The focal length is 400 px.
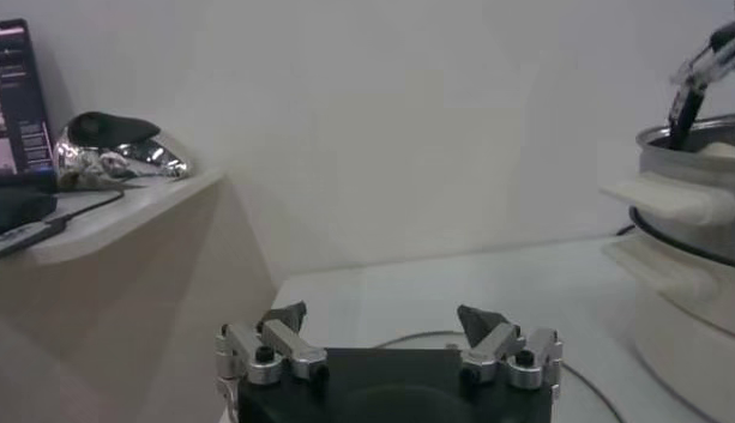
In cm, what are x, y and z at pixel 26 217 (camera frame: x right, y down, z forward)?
(-35.1, 0.6, 40.4)

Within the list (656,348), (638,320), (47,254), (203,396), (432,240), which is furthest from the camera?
(203,396)

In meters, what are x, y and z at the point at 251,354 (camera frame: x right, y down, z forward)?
(-0.047, 0.057, 0.158)

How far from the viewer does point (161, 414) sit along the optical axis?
0.802 meters

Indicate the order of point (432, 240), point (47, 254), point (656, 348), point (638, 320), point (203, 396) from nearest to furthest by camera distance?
point (47, 254) < point (656, 348) < point (638, 320) < point (432, 240) < point (203, 396)

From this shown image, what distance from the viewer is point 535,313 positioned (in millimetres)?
494

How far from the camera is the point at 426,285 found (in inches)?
23.70

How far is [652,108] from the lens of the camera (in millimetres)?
610

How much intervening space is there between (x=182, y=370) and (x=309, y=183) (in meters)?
0.465

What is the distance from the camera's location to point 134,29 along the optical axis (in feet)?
1.958

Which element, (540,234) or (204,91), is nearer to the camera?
(204,91)

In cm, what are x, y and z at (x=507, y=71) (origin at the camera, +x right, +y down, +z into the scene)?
(21.5, -21.5, 60.3)

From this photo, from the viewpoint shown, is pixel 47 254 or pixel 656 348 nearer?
pixel 47 254

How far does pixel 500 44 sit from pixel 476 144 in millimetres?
151

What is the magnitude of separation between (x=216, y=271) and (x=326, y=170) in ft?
0.911

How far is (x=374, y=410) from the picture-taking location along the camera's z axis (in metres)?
0.133

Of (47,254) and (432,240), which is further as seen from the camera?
(432,240)

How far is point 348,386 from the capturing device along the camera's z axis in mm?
147

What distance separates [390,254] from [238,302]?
299mm

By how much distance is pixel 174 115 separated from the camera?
63.4 cm

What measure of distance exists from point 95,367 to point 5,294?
0.211 m

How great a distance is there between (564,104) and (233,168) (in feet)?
1.779

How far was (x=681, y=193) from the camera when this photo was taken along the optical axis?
283 mm
